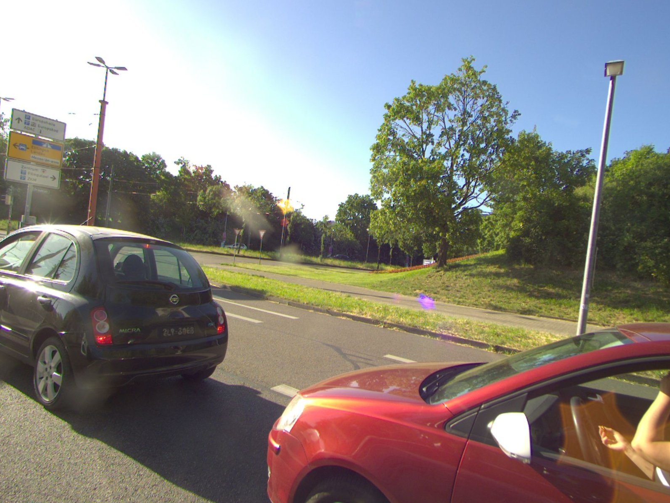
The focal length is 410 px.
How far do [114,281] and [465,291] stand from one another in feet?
59.2

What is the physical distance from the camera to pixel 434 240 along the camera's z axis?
41192 millimetres

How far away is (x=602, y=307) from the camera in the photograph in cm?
1556

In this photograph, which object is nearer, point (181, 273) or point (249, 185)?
point (181, 273)

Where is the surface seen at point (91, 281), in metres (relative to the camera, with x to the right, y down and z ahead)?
(-2.04, 0.25, 3.47)

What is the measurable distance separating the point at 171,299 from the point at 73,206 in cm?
6981

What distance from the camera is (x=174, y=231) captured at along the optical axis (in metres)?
72.0

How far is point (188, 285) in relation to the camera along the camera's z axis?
166 inches

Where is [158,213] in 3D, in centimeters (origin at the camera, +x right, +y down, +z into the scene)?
(-3054, -632, 7217)

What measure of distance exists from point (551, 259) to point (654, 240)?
413 cm

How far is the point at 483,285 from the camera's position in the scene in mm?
19851

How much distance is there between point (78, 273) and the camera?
3584mm

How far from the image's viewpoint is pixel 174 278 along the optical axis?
406 cm

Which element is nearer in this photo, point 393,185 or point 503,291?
point 503,291

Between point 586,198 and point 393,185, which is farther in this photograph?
point 393,185

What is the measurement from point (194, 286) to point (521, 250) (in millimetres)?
21094

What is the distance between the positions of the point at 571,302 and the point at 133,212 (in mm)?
68912

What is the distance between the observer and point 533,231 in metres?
20.9

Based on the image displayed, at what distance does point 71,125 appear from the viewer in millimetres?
21130

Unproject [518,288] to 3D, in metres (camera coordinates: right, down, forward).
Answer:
(8.33, 1.61, 18.62)

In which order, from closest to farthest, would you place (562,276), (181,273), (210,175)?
1. (181,273)
2. (562,276)
3. (210,175)

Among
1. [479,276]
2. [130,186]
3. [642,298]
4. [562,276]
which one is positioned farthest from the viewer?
[130,186]

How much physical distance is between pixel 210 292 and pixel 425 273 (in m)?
21.2
